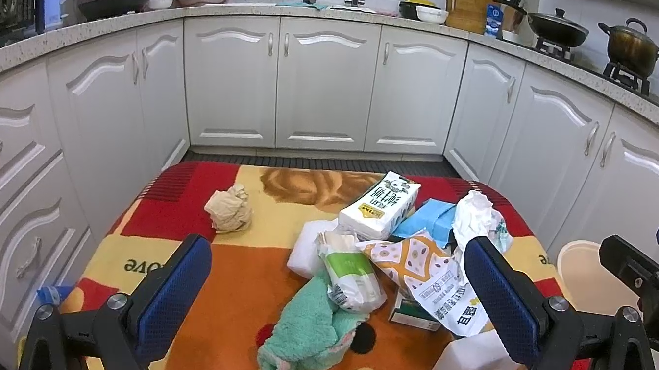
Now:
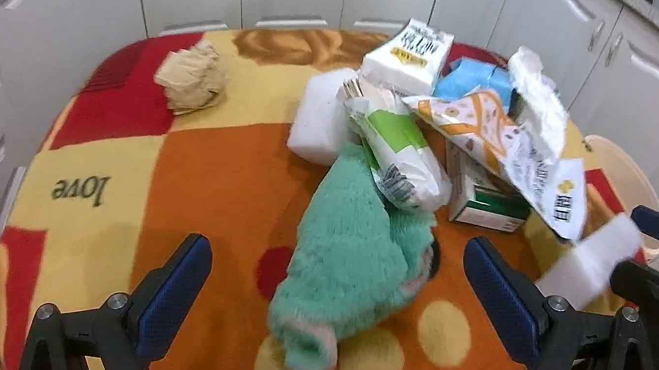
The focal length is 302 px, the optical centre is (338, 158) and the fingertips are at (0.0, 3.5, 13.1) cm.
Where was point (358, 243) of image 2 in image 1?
[307, 323]
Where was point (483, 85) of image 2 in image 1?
[428, 227]
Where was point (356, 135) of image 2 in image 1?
[323, 265]
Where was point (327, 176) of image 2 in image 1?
[303, 287]
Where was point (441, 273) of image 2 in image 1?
[373, 351]
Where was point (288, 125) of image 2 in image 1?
[289, 250]
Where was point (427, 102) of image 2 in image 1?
[372, 246]
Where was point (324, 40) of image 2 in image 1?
[328, 182]
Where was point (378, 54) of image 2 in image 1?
[349, 210]
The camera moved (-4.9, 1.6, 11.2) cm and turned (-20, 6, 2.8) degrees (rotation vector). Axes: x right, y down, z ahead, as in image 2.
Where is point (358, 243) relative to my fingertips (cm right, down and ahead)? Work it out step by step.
In image 1: (307, 323)
Lens distortion: noticeable, but triangulation still works here
With the camera's turn undone = (307, 323) rotated by (20, -6, -2.8) degrees = (285, 207)
Parallax in x = 285 - 358 = -73 px
Pixels from centre = 285 - 338 = -53 px
Depth = (focal length · move right - pixels from centre · move ahead) / parallax = (302 · (-4.9) - (-53) · 11.2) / (-73) = (-1479.8 - (-593.6)) / (-73) = -886.2 / (-73) = 12.1 cm
Right of the camera = (x - centre x) · depth / focal length = (358 - 338) · 12.1 / 302 = 0.8 cm
Down from the camera = (y - centre y) · depth / focal length = (243 - 158) · 12.1 / 302 = 3.4 cm
From the fingertips = (right, down, depth) - fingertips = (0.8, 3.4, 12.1) - (0.0, 3.5, 13.1) = (0.8, -0.1, -1.0) cm
Would closing now pinch that exact spot? yes
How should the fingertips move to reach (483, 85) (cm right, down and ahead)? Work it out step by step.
In image 1: (428, 227)
Lens distortion: too large to triangulate
Depth by eye ≈ 21.7 cm
Right of the camera ≈ 11.7 cm
Down from the camera ≈ -5.8 cm
From the fingertips = (right, down, depth) - fingertips = (11.7, -5.8, 21.7) - (0.0, 3.5, 13.1) = (11.7, -9.3, 8.6) cm
Would closing now pinch that exact spot? no
